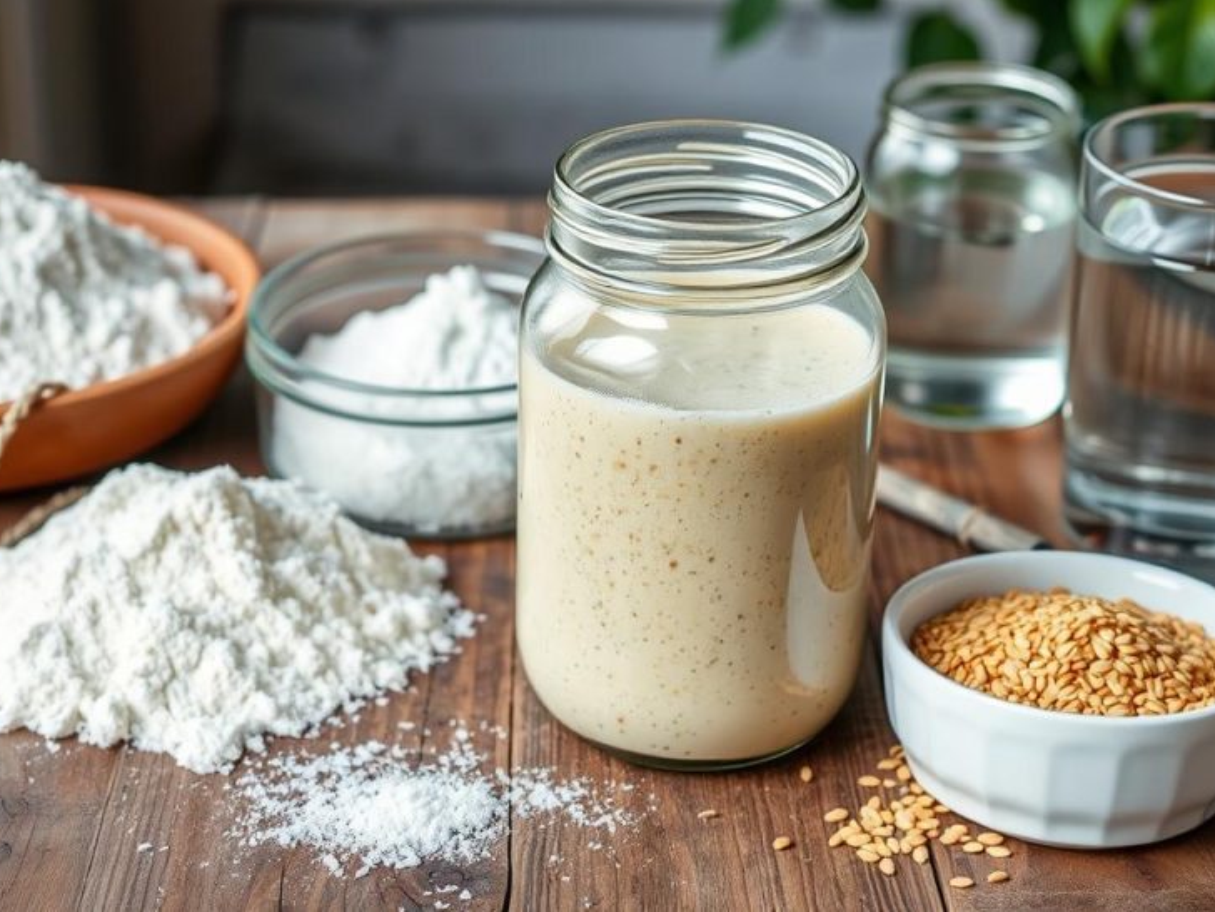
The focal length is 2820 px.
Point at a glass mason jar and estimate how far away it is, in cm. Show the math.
Location: (695, 445)
Edge pixels: (685, 767), (706, 121)
Size in the image = √((706 - 685)² + (767 - 121)²) = 646 px
Actual size ≈ 14.1 cm
Distance from the camera = focal length × actual size / size in the image = 2820 × 14.1 / 646 = 61.6 cm
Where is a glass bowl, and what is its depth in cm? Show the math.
Location: (378, 421)
Edge pixels: (339, 244), (436, 538)
Size in the image = √((436 - 339)² + (538 - 244)²) = 310 px
Actual size ≈ 7.9 cm
Distance from the camera = focal length × actual size / size in the image = 2820 × 7.9 / 310 = 71.9 cm
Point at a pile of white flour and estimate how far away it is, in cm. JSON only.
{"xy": [181, 618], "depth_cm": 65.1}
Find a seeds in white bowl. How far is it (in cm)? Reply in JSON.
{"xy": [1082, 653], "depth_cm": 61.7}
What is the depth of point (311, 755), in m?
0.638
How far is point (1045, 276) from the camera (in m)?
0.785
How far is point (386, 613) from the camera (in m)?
0.678
